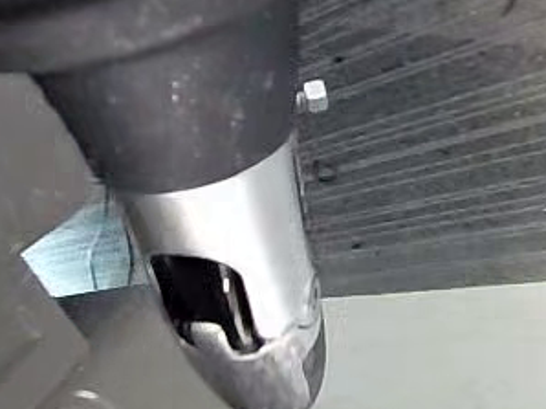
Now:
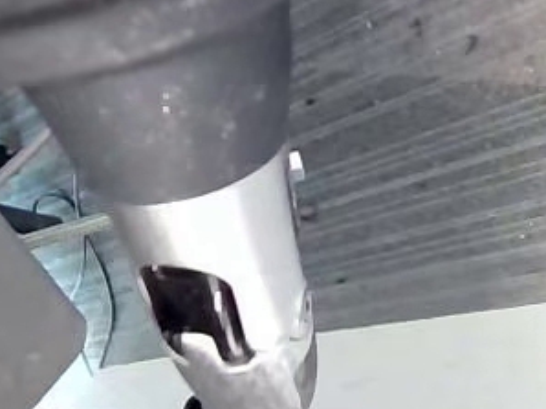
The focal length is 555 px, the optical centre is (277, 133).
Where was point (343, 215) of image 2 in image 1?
[363, 178]
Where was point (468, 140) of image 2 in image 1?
[497, 106]
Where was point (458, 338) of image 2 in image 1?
[471, 309]
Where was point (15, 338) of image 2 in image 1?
[16, 168]
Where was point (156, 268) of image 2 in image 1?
on the gripper
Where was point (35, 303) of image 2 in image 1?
[39, 140]
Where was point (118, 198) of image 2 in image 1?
on the gripper
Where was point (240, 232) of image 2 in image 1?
on the gripper
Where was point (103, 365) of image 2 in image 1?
hidden
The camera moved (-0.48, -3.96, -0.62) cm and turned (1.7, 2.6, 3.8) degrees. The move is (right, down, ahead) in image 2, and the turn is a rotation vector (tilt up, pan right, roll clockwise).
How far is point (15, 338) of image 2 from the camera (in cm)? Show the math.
In image 1: (16, 168)
Lens distortion: small
Corrected for the turn = (16, 168) rotated by (-1.7, -2.6, -3.8) degrees = (-13, 204)
Shift in y = 204 − 338 = -134 px
Pixels from centre = 204 − 133 = 71 px
Depth = (focal length × move down − pixels from centre × move ahead) ÷ shift = (555 × (-3.96) − 71 × (-0.62)) ÷ (-134) = (-2197.8 − (-44.02)) ÷ (-134) = -2153.78 ÷ (-134) = 16.1 cm
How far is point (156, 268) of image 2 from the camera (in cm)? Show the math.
In image 1: it moves with the camera, so can't triangulate
Depth by eye ≈ 6.9 cm
